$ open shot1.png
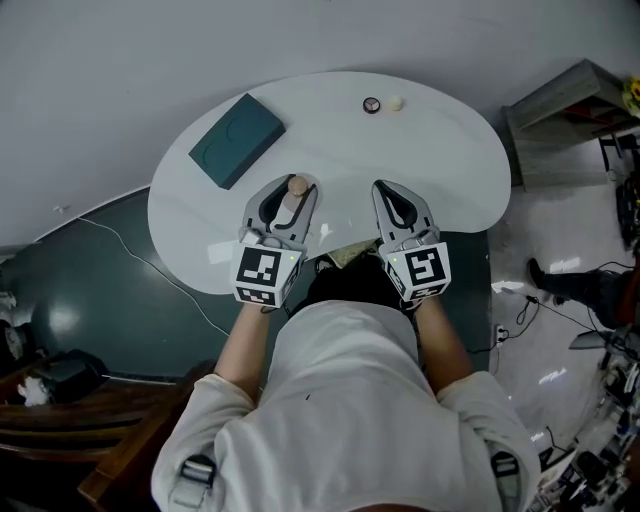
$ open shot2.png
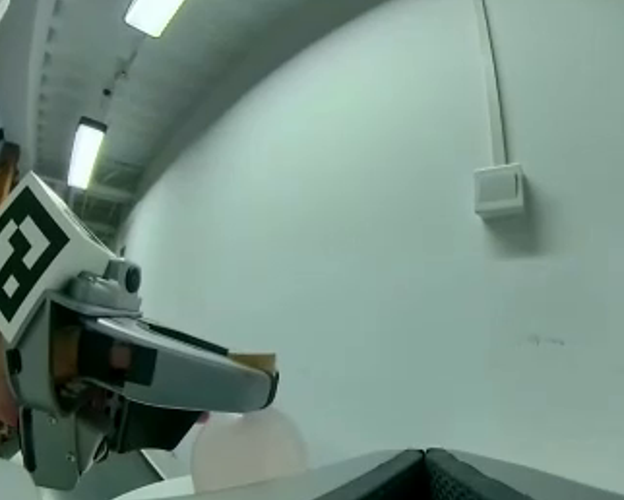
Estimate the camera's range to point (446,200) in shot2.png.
0.566 m.
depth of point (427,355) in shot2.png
0.516 m.
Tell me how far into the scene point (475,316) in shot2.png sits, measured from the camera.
0.461 m.
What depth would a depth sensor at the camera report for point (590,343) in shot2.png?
0.300 m.
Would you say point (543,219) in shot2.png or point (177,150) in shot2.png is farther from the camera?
Point (177,150) in shot2.png.
